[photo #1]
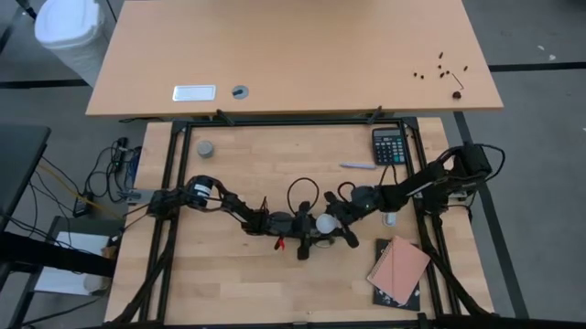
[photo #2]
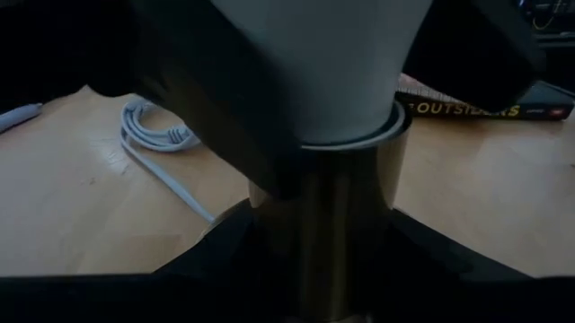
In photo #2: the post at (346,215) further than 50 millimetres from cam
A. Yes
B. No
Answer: A. Yes
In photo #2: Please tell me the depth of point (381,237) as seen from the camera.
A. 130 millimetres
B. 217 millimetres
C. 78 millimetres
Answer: C. 78 millimetres
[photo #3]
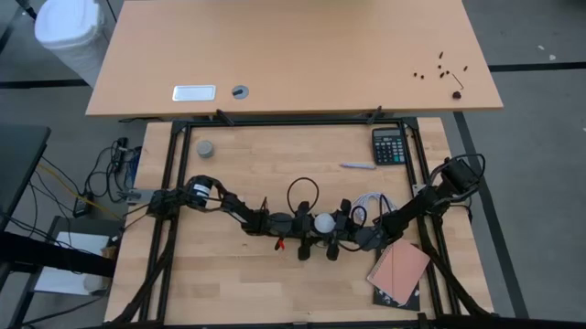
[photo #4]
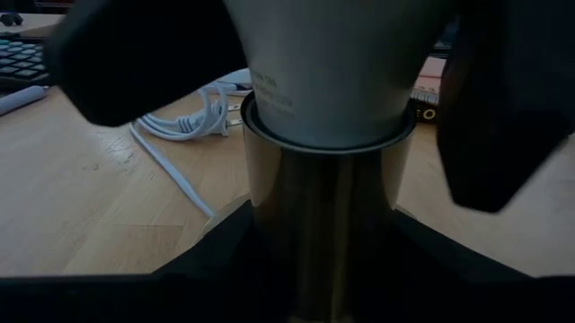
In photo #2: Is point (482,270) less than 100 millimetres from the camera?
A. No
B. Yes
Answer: B. Yes
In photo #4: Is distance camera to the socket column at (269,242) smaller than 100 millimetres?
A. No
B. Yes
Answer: B. Yes
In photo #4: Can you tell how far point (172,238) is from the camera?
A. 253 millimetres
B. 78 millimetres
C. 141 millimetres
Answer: C. 141 millimetres
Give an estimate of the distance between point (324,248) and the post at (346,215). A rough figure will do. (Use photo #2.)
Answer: 11 millimetres.
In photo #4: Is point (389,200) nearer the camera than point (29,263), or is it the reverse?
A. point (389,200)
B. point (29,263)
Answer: A. point (389,200)
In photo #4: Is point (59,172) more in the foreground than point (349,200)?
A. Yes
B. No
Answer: B. No
